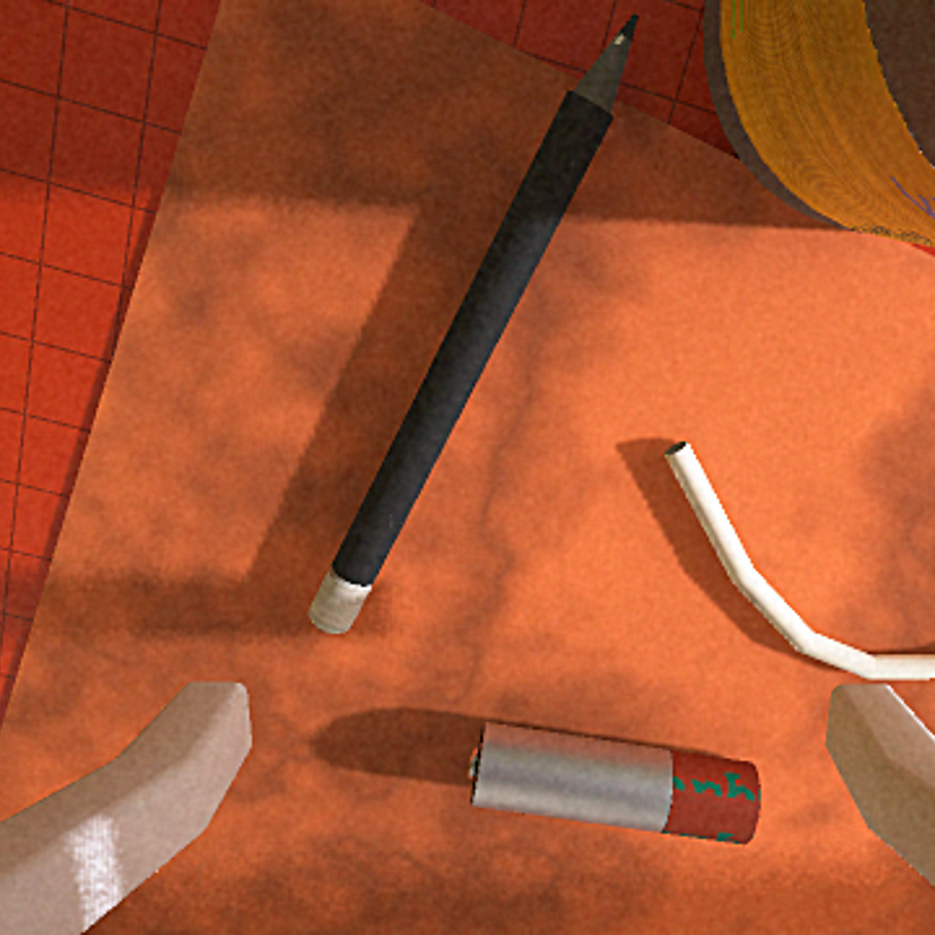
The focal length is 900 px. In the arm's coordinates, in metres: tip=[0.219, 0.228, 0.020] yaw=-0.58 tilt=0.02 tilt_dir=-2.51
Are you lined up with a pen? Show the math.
Pen: pixel (473, 333)
Where the gripper would land: (545, 604)
Gap right in the image: about -0.012 m
Gap up in the image: about 0.049 m
Image right, in the arm's axes = (cos(yaw), sin(yaw)) = (cos(-0.58), sin(-0.58)) = (0.836, -0.548)
Image up, in the arm's axes = (-sin(yaw), cos(yaw)) = (0.548, 0.836)
Move = gap right * image right + gap up * image up = -0.012 * (0.836, -0.548) + 0.049 * (0.548, 0.836) = (0.017, 0.048) m
New position = tip + move = (0.219, 0.228) + (0.017, 0.048) = (0.236, 0.276) m
Distance to move = sqrt(0.017^2 + 0.048^2) = 0.051 m
Lined up (within 0.02 m)? 0.051 >= 0.02, so no
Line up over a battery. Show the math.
Battery: pixel (614, 783)
Where the gripper would land: (545, 604)
Gap right in the image: about 0.012 m
Gap up in the image: about -0.028 m
Image right, in the arm's axes = (cos(yaw), sin(yaw)) = (cos(-0.58), sin(-0.58)) = (0.836, -0.548)
Image up, in the arm's axes = (-sin(yaw), cos(yaw)) = (0.548, 0.836)
Move = gap right * image right + gap up * image up = 0.012 * (0.836, -0.548) + (-0.028) * (0.548, 0.836) = (-0.005, -0.030) m
New position = tip + move = (0.219, 0.228) + (-0.005, -0.030) = (0.214, 0.198) m
Distance to move = sqrt((-0.005)^2 + (-0.030)^2) = 0.030 m
Already lined up (within 0.02 m)? 0.030 >= 0.02, so no
